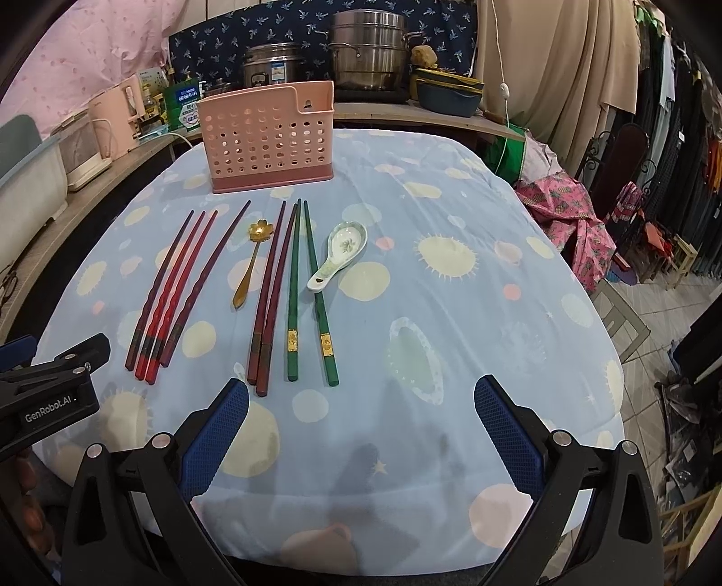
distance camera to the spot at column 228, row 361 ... 18.8 centimeters
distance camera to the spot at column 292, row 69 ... 74.0 centimeters
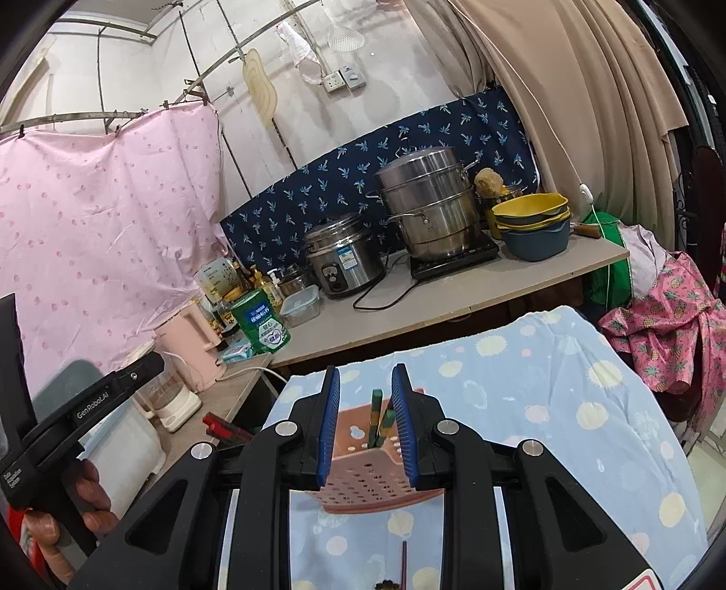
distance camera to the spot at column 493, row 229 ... 88.3 centimeters
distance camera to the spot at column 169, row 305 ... 87.8 centimeters
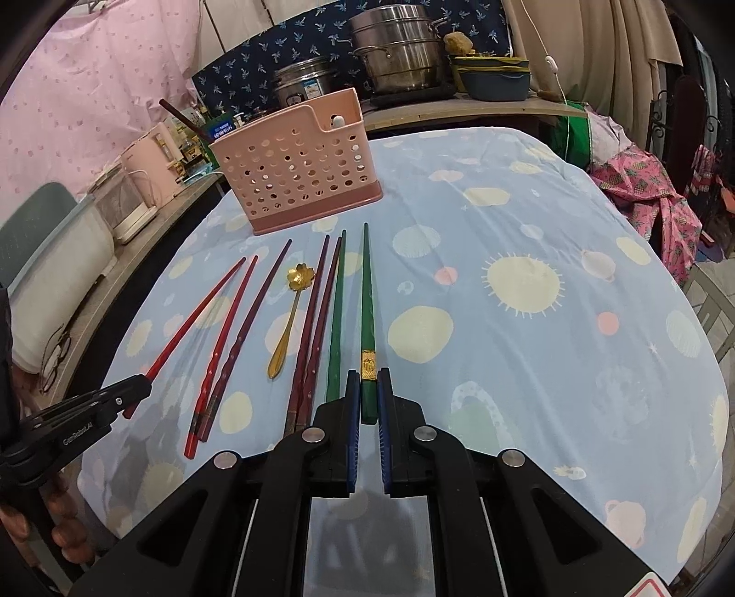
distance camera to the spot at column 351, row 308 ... 22.9 centimeters
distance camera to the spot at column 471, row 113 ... 56.1 centimeters
